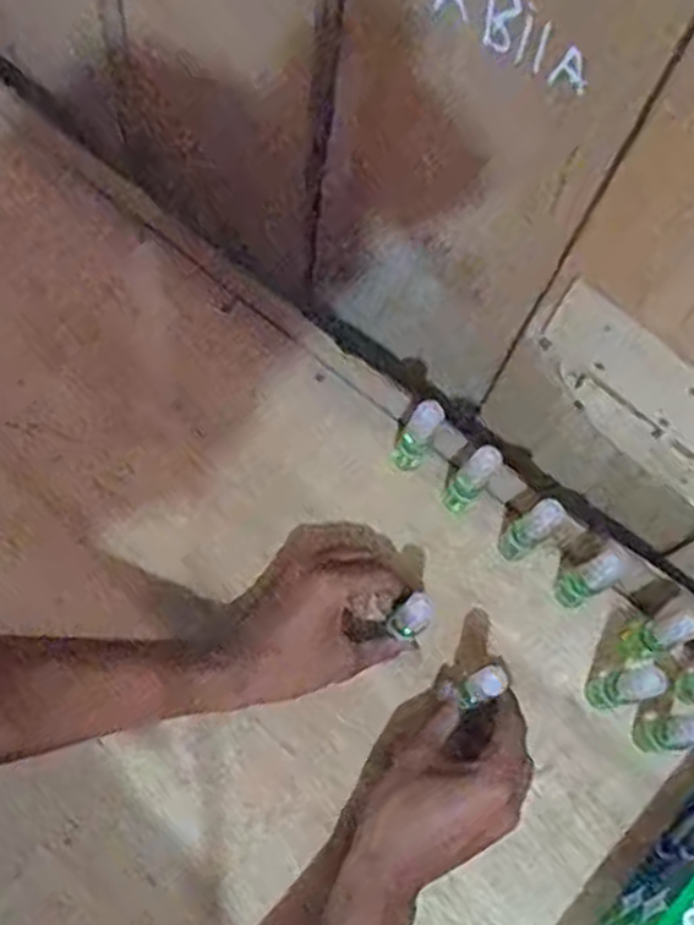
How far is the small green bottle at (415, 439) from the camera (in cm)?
58.2
